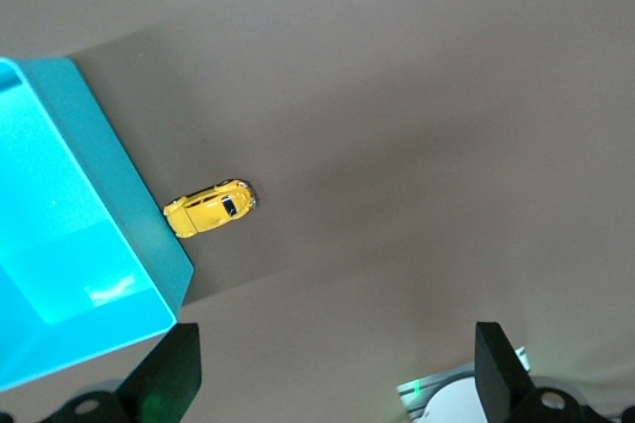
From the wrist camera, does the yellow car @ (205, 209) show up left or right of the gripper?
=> left
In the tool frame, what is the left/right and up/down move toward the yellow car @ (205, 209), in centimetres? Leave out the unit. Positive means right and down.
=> [-18.3, 3.7]
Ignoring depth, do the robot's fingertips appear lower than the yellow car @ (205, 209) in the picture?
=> yes
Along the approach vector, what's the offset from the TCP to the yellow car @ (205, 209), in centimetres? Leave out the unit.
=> 38.4
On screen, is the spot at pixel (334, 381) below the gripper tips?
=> yes
